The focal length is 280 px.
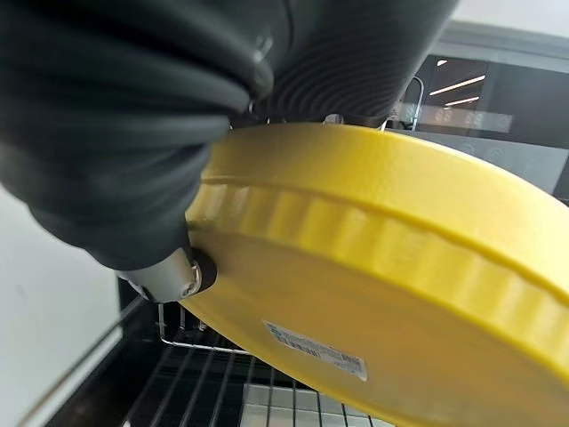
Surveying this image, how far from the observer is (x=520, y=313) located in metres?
0.06

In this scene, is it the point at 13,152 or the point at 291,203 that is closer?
the point at 13,152

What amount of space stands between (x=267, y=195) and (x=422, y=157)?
0.127 ft

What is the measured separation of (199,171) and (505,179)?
0.235 feet

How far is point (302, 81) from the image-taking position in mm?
71

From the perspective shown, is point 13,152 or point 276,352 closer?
point 13,152

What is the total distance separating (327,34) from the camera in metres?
0.06

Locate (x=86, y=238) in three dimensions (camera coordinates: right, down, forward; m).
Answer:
(-0.043, 0.002, 0.064)

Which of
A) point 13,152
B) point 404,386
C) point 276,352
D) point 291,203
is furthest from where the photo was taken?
point 276,352

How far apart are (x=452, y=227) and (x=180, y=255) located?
0.07 meters

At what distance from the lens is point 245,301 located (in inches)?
4.54

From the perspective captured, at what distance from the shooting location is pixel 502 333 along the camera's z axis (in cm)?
6.1

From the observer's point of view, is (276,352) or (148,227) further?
(276,352)

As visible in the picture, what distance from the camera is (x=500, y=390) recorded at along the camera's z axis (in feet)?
0.27

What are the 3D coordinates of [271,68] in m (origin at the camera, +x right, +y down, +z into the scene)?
(0.000, -0.036, 0.062)

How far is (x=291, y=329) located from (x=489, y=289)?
0.252 ft

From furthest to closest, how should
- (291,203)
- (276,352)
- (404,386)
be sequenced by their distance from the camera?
(276,352) > (404,386) > (291,203)

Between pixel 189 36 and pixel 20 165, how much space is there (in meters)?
0.04

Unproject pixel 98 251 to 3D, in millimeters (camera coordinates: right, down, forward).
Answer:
(-43, 5, 69)

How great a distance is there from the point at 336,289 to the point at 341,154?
0.04m

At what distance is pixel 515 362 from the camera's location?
6.6cm

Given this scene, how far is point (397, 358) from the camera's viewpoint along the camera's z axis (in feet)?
0.32

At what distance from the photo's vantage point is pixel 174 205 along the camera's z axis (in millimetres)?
66
